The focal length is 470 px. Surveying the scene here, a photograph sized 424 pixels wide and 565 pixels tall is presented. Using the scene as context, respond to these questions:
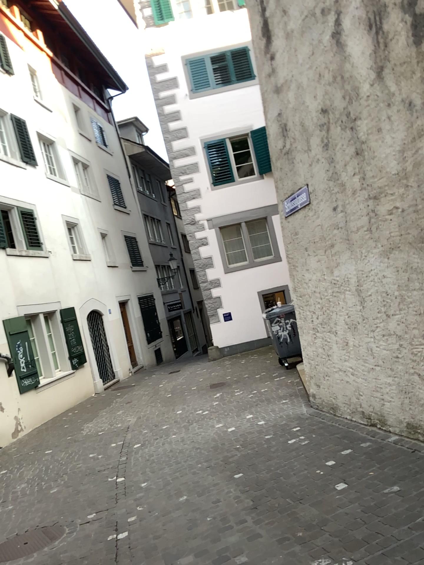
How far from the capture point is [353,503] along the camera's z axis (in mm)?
3201

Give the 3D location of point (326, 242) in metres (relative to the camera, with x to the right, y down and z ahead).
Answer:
(1.23, -0.36, 4.98)

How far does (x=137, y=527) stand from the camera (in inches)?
161

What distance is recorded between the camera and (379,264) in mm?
3949

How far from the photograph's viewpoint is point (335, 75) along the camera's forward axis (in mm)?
4078

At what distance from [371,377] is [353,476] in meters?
1.11

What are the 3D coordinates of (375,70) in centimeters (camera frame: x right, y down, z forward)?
(122, -153, 349)

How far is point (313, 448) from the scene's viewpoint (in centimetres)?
458

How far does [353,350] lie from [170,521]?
234 cm

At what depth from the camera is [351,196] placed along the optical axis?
4.23 metres

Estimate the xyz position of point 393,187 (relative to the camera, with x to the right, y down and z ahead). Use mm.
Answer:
(1379, -672, 3549)

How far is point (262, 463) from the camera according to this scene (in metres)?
4.62

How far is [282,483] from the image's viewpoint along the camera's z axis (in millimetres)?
3973

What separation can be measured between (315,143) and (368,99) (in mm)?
1146

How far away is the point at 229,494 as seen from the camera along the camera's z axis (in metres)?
4.14
